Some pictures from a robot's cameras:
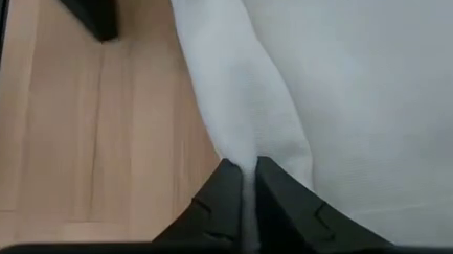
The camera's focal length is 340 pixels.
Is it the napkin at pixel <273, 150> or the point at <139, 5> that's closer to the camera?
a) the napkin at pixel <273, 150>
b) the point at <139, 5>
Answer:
a) the napkin at pixel <273, 150>
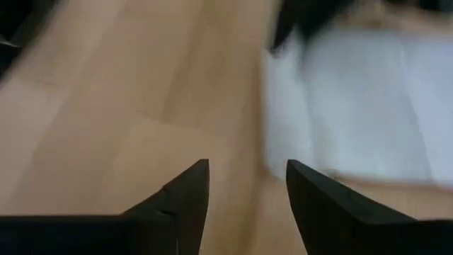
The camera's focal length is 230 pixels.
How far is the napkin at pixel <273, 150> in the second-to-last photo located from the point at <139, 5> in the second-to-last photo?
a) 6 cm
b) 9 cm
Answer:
b) 9 cm
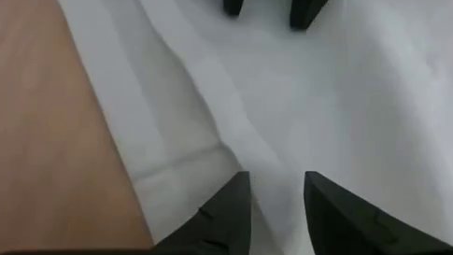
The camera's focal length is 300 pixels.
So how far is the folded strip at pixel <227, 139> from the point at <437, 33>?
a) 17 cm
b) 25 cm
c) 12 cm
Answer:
a) 17 cm
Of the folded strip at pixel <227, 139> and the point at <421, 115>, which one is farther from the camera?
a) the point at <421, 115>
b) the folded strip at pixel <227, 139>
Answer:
a) the point at <421, 115>
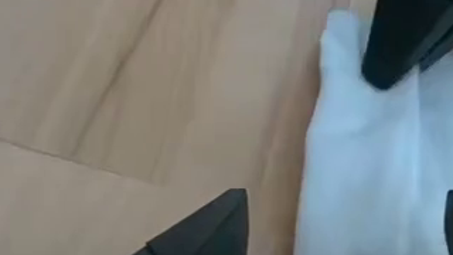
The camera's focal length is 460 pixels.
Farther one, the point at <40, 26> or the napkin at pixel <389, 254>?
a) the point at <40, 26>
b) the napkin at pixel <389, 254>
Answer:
a) the point at <40, 26>
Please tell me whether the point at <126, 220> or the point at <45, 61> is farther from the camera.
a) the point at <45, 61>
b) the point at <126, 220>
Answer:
a) the point at <45, 61>
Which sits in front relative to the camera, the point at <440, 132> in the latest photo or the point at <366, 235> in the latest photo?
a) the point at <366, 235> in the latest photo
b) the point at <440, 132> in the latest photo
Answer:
a) the point at <366, 235> in the latest photo
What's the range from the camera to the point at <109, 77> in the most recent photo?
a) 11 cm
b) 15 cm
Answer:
b) 15 cm
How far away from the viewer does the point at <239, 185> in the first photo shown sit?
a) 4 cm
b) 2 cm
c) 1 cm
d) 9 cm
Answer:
d) 9 cm
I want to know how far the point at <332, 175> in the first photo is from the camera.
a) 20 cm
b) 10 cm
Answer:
b) 10 cm
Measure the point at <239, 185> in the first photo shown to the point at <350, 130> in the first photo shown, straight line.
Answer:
4 cm
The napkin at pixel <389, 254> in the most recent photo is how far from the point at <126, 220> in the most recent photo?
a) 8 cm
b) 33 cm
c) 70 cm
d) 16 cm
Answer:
a) 8 cm
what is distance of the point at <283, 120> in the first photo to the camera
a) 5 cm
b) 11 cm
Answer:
b) 11 cm
